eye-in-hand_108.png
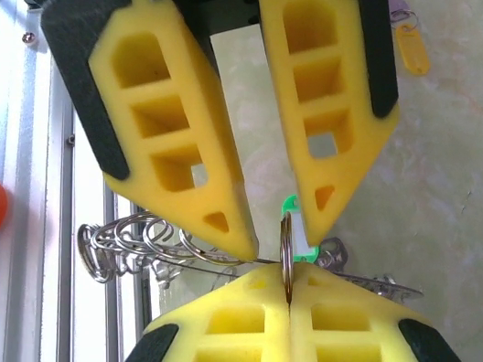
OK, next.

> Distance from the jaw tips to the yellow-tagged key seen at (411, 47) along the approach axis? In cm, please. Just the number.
23.7
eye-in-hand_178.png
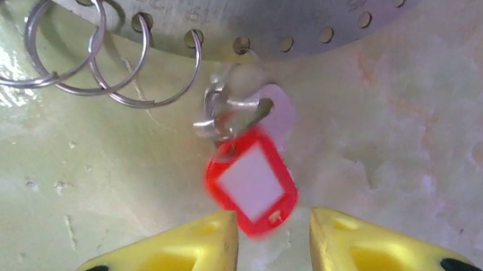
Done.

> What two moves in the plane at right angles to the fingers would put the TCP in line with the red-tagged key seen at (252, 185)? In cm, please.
0.6 left, 0.4 up
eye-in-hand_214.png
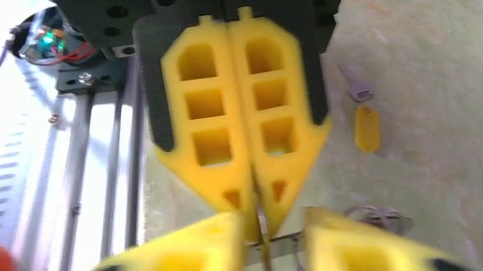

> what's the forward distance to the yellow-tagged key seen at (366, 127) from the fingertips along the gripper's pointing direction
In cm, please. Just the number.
22.0
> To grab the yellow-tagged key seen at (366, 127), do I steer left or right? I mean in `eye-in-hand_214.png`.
right
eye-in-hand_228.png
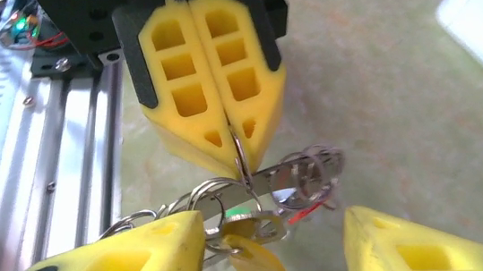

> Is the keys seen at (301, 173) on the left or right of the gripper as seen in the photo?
right
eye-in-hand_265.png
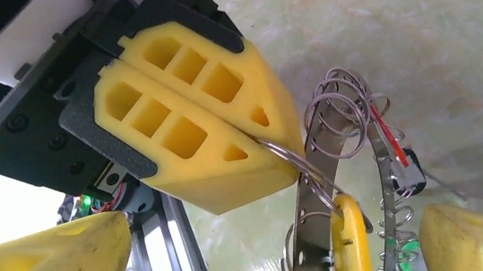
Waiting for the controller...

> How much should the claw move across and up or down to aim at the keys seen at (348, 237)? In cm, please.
1.9 right, 0.0 down
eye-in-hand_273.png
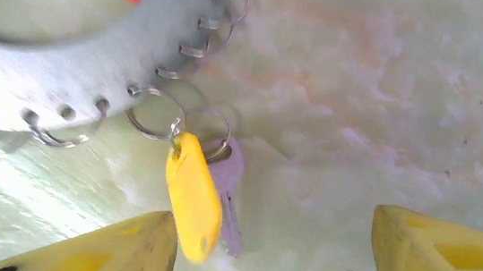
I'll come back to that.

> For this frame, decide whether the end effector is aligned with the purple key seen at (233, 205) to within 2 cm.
no
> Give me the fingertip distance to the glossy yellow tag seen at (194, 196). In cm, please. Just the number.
3.6
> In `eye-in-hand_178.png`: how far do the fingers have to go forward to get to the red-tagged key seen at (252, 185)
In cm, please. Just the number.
1.1
